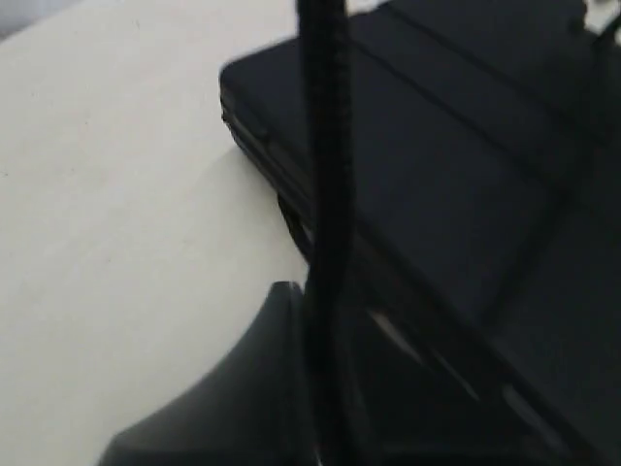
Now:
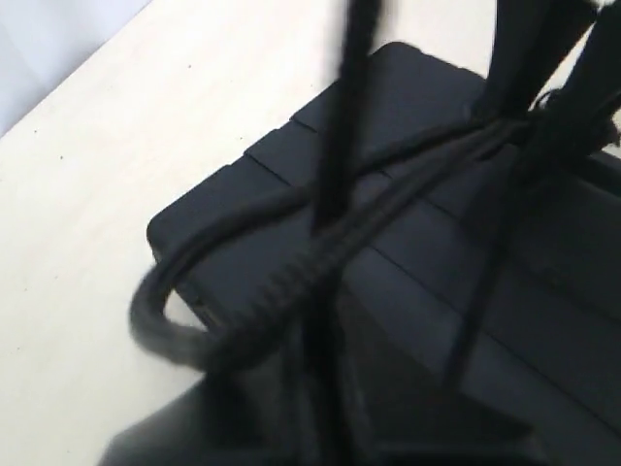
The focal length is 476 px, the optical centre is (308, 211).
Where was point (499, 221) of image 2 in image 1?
[591, 106]
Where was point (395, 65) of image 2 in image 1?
out of view
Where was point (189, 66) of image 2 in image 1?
out of view
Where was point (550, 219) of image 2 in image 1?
out of view
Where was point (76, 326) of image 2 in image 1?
[128, 162]
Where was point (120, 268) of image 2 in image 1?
[178, 121]
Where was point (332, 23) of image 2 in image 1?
out of view
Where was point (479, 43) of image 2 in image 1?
out of view
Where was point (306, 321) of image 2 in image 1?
on the gripper
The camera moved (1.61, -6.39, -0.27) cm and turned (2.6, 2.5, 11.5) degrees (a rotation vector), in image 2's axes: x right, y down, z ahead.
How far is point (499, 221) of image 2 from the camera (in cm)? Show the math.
Same point in image 1: (591, 106)
Lens distortion: small
Without the rotation = (591, 106) rotated by (-2.6, -2.5, -11.5) degrees = (537, 80)
Disparity in y = 80 - 221 = -141 px
Pixels from centre = 80 - 211 = -131 px
Depth = (focal length * move down - pixels from centre * move ahead) / disparity = (476 * (-6.39) - (-131) * (-0.27)) / (-141) = (-3041.64 - 35.37) / (-141) = -3077.01 / (-141) = 21.8 cm
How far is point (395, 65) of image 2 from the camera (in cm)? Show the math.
Same point in image 1: out of view, so can't triangulate
Estimated depth: about 30.4 cm
